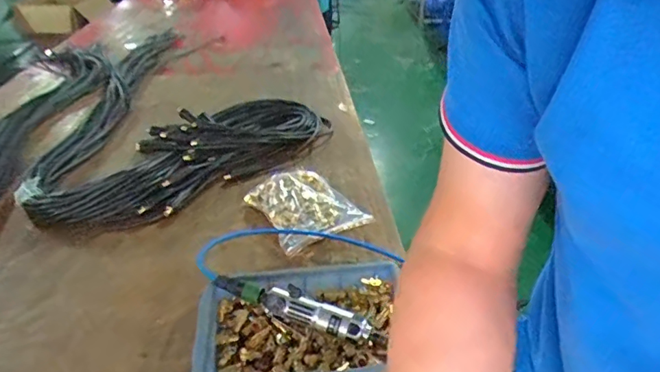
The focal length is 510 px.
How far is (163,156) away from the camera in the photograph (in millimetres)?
1195

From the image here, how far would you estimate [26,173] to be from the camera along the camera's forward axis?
1098 millimetres

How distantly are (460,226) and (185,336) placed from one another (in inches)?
21.21

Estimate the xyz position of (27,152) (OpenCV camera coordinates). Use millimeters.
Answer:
(-679, -75, 1145)

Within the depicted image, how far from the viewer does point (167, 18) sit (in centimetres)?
261.4

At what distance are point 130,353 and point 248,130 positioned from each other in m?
0.705

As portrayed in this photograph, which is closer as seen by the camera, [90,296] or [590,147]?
[590,147]

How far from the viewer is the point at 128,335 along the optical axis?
0.787 metres

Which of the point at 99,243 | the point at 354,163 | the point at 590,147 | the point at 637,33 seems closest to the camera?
the point at 637,33

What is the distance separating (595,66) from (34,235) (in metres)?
1.009

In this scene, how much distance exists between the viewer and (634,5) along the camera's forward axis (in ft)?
0.712

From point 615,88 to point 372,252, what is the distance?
2.449 feet

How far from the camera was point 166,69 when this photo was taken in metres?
1.835

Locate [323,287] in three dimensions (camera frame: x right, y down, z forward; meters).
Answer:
(-0.010, 0.158, 0.796)

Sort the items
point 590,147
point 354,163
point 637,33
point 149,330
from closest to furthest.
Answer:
point 637,33 < point 590,147 < point 149,330 < point 354,163

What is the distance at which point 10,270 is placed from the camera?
2.987 ft

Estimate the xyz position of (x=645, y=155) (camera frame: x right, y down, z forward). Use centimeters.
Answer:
(14.5, -1.4, 23.4)

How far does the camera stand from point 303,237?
966 mm

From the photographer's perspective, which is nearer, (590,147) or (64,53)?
(590,147)

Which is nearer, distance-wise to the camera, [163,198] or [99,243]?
[99,243]

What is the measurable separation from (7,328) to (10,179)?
423 mm

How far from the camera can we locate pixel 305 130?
1362 mm

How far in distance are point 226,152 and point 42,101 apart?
791 millimetres
